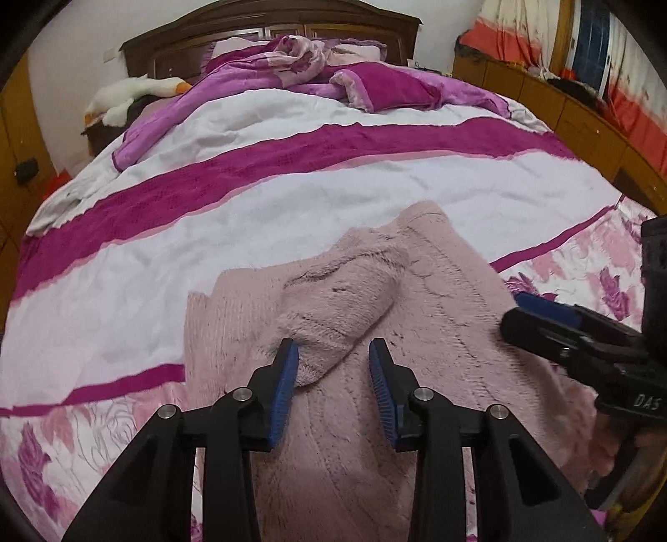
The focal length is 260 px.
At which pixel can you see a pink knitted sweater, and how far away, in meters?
[417,334], 0.136 meters

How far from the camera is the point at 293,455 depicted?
0.10m

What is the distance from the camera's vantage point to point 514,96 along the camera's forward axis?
1176 mm

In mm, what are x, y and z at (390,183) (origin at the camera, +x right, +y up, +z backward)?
(71, 119, -297)

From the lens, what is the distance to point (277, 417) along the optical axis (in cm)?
7.4

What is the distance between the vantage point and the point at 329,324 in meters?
0.12

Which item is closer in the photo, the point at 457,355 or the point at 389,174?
the point at 457,355

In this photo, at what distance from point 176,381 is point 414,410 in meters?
0.16

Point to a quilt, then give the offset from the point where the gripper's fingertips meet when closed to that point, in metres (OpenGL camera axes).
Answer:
[250, 234], offset (-0.081, 0.080, -0.109)

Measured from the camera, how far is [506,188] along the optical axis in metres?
0.32

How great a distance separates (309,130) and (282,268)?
0.35 m

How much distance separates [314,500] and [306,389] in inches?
2.21

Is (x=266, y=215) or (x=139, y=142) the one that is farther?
(x=139, y=142)

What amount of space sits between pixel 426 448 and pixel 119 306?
0.27m

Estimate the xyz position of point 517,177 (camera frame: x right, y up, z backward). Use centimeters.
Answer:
(32.7, 18.3, -34.5)

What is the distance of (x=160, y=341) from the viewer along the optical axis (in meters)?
0.17

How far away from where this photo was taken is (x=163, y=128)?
37.9 cm

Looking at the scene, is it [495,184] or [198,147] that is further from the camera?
[198,147]

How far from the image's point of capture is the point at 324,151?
34.1cm
